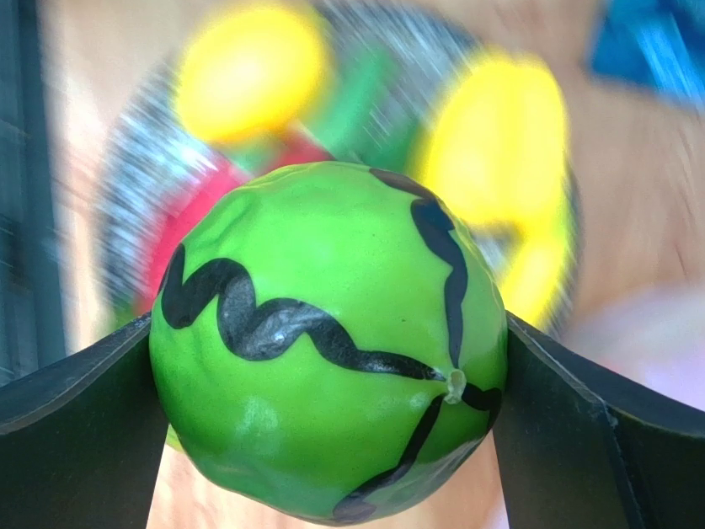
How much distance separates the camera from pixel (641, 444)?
approx. 7.0 cm

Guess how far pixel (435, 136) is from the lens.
approx. 26.2 cm

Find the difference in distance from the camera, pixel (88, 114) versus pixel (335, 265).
approx. 21.9 cm

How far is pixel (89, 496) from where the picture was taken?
approx. 9.2 cm

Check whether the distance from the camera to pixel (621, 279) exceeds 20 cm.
yes

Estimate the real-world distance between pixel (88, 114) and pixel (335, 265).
approx. 28.4 cm

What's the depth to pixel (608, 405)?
approx. 8.2 cm

